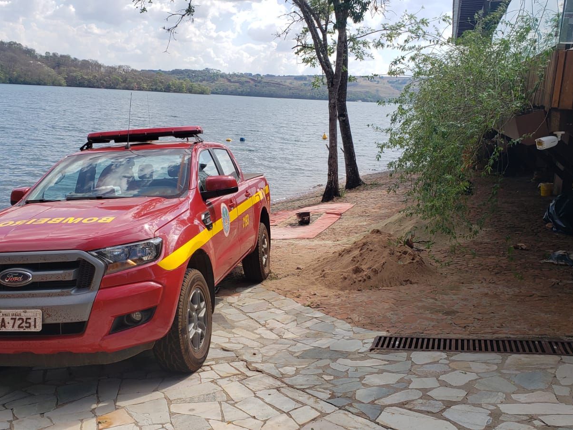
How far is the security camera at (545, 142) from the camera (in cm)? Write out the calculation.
Edges: (535, 145), (559, 138)
Physical size ≈ 27.8 cm
Size in pixels = √((559 − 535)² + (145 − 138)²) = 25 px
Focal length ≈ 550 px
Depth = focal length × physical size / size in pixels = 550 × 27.8 / 25 = 611.6 cm
